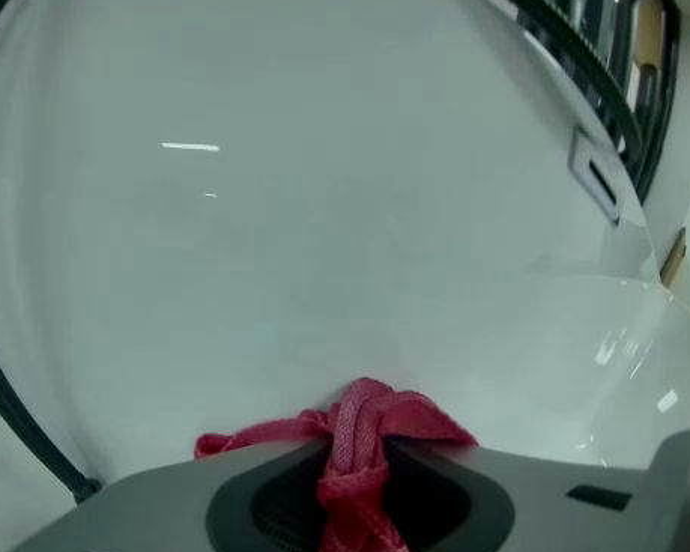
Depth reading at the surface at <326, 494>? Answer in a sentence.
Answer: As far as I can tell, the surface at <326, 494> is 0.063 metres from the camera.
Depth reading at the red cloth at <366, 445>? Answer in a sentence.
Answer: As far as I can tell, the red cloth at <366, 445> is 0.076 metres from the camera.
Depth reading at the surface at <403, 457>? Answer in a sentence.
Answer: As far as I can tell, the surface at <403, 457> is 0.064 metres from the camera.
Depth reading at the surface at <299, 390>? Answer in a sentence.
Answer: As far as I can tell, the surface at <299, 390> is 0.096 metres from the camera.
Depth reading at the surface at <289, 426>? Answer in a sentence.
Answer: As far as I can tell, the surface at <289, 426> is 0.090 metres from the camera.
